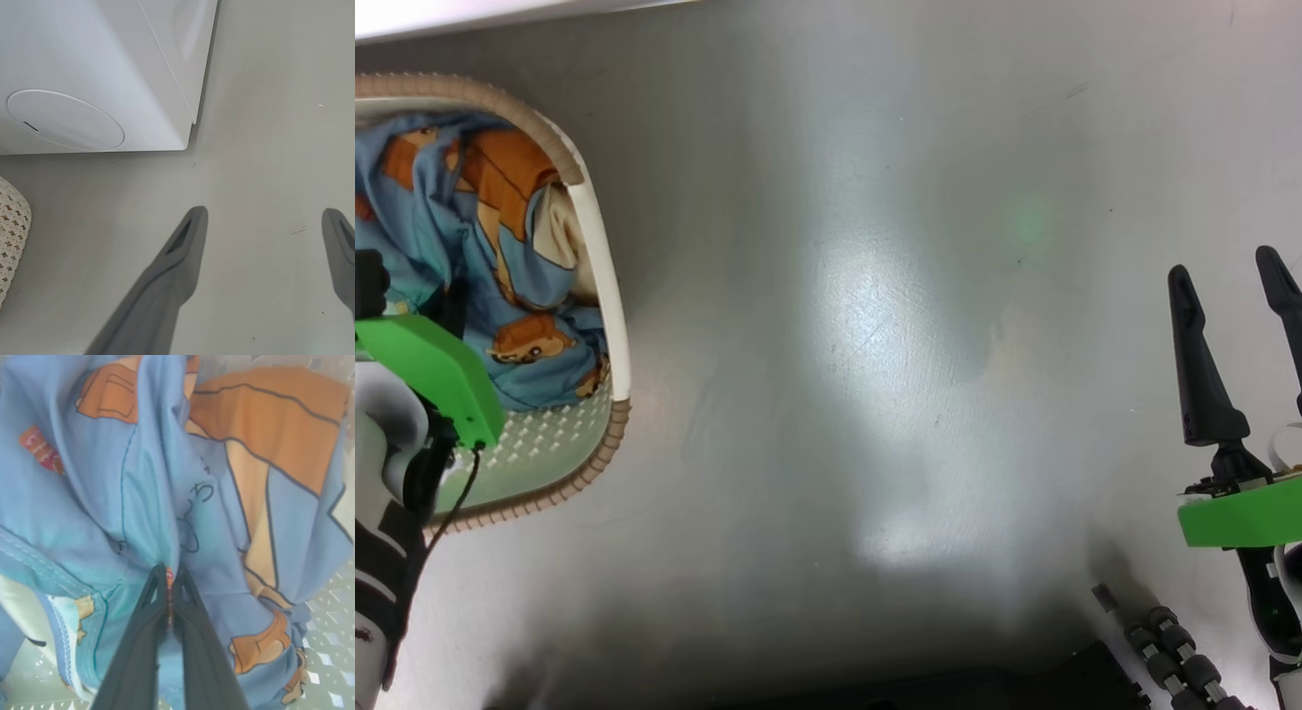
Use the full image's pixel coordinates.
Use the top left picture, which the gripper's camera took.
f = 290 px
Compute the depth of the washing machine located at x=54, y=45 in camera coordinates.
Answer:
0.23 m from the camera.
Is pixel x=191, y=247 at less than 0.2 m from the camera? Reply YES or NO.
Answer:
YES
